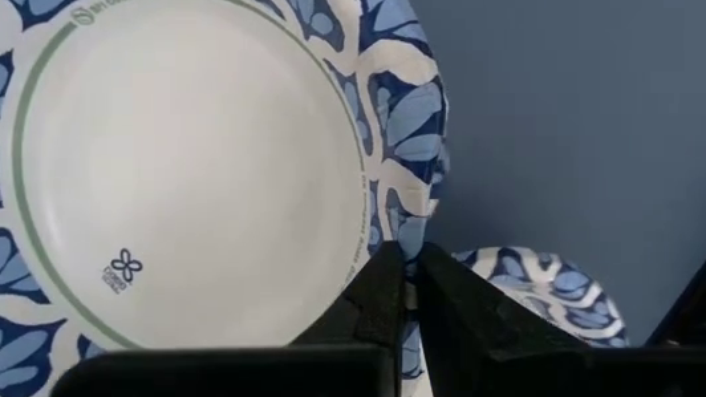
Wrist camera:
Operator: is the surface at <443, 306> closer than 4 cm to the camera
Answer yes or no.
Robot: No
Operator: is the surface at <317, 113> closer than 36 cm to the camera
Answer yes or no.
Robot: Yes
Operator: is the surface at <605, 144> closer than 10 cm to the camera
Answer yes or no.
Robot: No
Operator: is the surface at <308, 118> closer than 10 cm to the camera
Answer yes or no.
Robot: No
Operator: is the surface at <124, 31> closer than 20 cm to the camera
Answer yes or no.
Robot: Yes
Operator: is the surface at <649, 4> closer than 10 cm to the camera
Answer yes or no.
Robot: No
